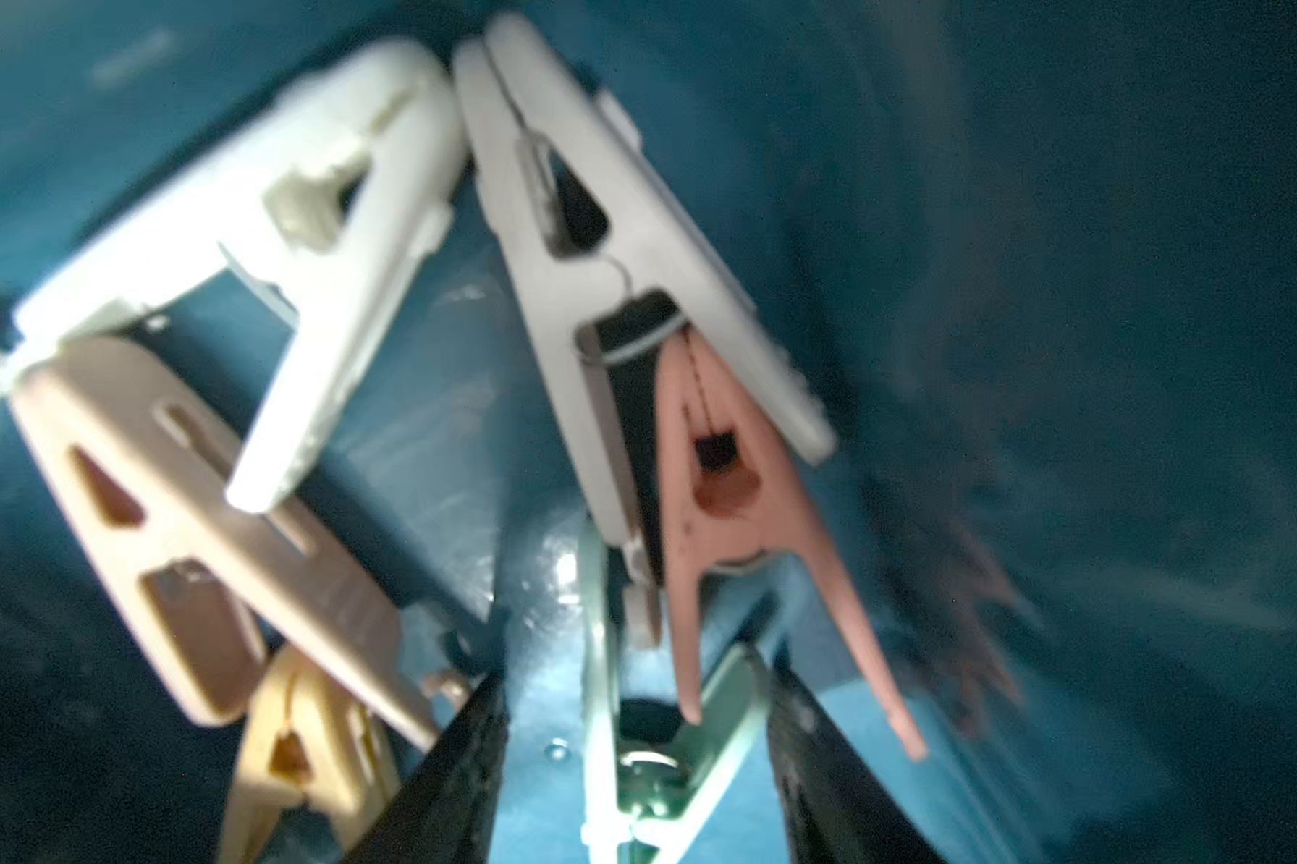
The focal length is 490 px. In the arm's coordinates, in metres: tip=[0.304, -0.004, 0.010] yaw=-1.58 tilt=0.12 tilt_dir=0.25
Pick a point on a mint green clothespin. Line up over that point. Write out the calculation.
Mint green clothespin: pixel (668, 767)
Spot straight below the gripper: (627, 701)
Error right in the picture ≈ 0.008 m
Error up in the picture ≈ -0.008 m
Picture right, in the arm's axes = (cos(yaw), sin(yaw)) = (cos(-1.58), sin(-1.58)) = (-0.009, -1.000)
Picture up, in the arm's axes = (-sin(yaw), cos(yaw)) = (1.000, -0.009)
Move = error right · picture right + error up · picture up = 0.008 · (-0.009, -1.000) + (-0.008) · (1.000, -0.009) = (-0.008, -0.008) m
Target = tip + move = (0.304, -0.004) + (-0.008, -0.008) = (0.296, -0.012) m
Length of the move = √((-0.008)² + (-0.008)²) = 0.011 m
Already lined up (within 0.02 m)? 0.011 < 0.02, so yes
